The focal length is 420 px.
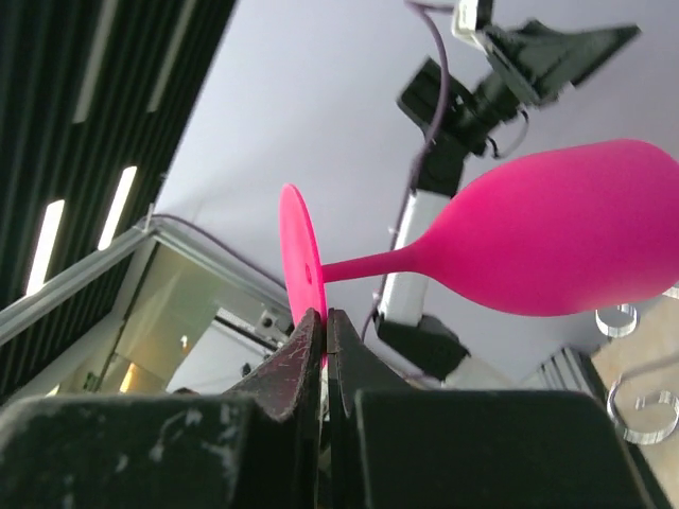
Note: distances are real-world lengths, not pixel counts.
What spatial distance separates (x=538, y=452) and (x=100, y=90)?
2936mm

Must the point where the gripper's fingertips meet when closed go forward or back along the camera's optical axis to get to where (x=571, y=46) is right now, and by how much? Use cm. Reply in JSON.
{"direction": "forward", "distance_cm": 25.8}

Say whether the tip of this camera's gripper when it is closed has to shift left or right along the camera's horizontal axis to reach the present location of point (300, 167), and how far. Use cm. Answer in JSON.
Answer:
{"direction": "left", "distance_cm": 7.3}

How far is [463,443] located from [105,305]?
15.466 ft

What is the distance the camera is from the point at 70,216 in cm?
283.7

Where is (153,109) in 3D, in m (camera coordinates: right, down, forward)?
(-1.410, -1.122, 3.124)

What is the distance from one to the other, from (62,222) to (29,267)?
1.159ft

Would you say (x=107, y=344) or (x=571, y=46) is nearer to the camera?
(x=571, y=46)

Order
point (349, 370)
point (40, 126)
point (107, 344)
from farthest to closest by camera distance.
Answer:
point (107, 344), point (40, 126), point (349, 370)

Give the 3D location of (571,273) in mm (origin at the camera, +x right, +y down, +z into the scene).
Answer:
(82, 5, 145)

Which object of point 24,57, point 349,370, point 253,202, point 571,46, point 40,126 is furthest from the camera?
point 40,126

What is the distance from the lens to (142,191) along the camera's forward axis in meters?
3.698

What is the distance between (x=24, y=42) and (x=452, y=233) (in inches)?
90.89

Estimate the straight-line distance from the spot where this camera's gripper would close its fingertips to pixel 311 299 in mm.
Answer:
8

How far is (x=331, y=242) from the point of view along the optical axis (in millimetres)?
889

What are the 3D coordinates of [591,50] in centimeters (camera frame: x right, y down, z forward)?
(24.4, -20.1, 39.7)

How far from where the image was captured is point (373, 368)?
0.090 meters

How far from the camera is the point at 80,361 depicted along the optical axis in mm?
3731

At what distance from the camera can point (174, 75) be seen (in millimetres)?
3138

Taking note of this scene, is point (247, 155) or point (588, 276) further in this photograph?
point (247, 155)

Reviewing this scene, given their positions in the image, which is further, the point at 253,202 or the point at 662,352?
the point at 253,202

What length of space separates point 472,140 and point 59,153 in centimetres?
259.7

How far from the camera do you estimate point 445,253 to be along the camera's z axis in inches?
6.21

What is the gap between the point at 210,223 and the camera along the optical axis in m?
0.921

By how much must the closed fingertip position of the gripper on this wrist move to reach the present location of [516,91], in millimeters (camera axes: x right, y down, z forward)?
(199, -204, 306)

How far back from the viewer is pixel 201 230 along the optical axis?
36.74 inches

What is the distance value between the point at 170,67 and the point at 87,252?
161.8cm
